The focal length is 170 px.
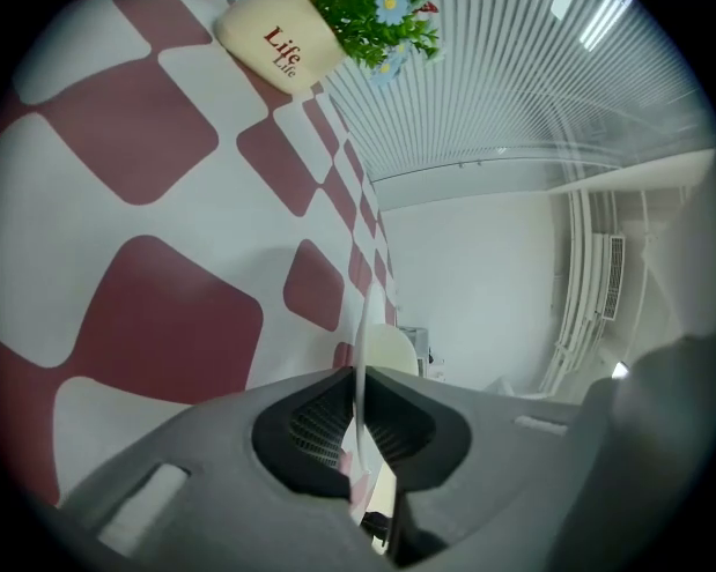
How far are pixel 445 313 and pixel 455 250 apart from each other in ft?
2.95

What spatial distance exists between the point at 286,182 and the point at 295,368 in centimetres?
15.0

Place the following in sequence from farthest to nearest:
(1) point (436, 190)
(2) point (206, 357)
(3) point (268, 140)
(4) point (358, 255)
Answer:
(1) point (436, 190) > (4) point (358, 255) > (3) point (268, 140) > (2) point (206, 357)

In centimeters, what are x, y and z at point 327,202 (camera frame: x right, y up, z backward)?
(-3.5, 9.6, -18.8)

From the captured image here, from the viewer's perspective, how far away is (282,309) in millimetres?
117

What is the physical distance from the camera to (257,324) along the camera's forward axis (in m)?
0.10

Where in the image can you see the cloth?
(165, 326)

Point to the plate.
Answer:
[363,326]

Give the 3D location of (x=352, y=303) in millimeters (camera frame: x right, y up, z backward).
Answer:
(-7, -22, -220)

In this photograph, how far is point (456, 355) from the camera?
2409 mm

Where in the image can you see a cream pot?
(282, 41)

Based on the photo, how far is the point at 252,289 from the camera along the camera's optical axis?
0.10 meters

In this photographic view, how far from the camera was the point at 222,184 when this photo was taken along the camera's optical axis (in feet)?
0.26

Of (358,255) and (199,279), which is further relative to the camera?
(358,255)

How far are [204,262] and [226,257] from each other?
13mm

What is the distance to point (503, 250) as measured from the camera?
70.36 inches

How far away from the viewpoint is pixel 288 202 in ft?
0.42

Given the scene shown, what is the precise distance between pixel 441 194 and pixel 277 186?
1.84 metres

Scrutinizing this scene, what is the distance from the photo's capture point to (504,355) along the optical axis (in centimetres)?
212.4

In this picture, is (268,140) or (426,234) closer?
(268,140)
